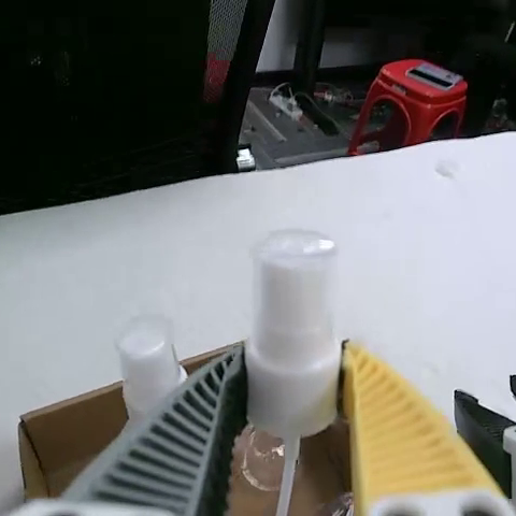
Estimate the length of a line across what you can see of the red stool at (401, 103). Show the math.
Physical size ~ 34.2 cm
Edge pixels: (361, 110), (465, 94)
Size in pixels = sqrt((465 - 361)**2 + (110 - 94)**2) = 105 px
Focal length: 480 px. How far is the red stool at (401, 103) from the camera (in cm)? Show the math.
Depth = focal length * physical size / size in pixels = 480 * 34.2 / 105 = 156.3 cm
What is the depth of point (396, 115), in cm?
160.8
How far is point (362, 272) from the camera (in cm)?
40.8
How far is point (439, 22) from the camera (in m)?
1.988
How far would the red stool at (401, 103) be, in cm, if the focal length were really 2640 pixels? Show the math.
Depth = focal length * physical size / size in pixels = 2640 * 34.2 / 105 = 859.9 cm
